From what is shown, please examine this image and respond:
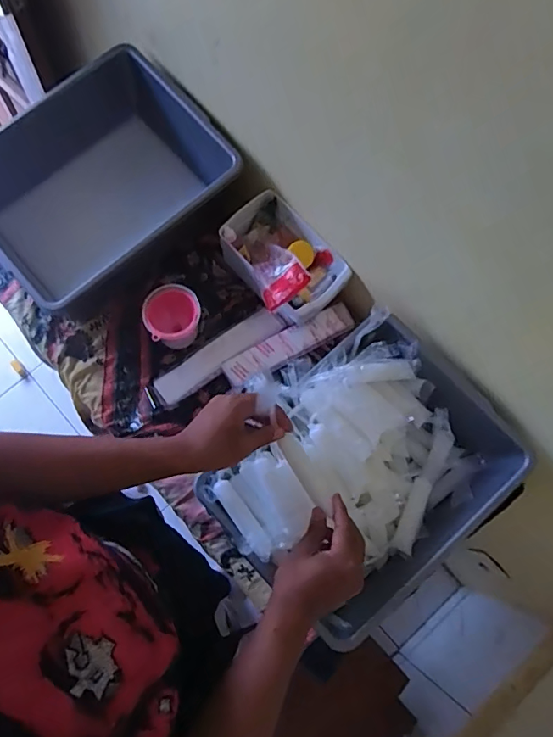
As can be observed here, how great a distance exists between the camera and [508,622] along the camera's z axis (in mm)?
1077

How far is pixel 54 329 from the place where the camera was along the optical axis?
2.547ft

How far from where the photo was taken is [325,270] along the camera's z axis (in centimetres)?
80.2

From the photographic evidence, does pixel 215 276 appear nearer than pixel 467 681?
Yes

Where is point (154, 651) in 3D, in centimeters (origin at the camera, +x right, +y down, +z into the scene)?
(-9.9, 23.3, 35.4)

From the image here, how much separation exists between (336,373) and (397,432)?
0.443 feet

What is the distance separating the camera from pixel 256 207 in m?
0.799

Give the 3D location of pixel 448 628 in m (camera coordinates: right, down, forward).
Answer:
(0.438, 0.673, 1.202)

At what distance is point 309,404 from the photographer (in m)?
0.640

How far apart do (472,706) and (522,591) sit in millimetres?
266

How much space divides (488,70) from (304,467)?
52.4cm

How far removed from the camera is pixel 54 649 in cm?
29.0

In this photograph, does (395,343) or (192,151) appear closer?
(395,343)

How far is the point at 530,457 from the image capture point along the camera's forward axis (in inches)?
25.98

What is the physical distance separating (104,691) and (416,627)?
1.188 m

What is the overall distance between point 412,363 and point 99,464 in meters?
0.448

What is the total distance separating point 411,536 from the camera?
678 mm

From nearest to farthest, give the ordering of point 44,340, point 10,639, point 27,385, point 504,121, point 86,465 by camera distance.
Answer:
point 10,639
point 86,465
point 504,121
point 44,340
point 27,385

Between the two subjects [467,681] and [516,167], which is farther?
[467,681]

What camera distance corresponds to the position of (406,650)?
1223 mm

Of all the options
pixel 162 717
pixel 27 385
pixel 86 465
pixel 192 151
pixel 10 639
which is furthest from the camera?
pixel 27 385

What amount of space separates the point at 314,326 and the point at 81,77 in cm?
53.9

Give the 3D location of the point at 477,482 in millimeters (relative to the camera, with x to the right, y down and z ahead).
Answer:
(287, 170, 708)
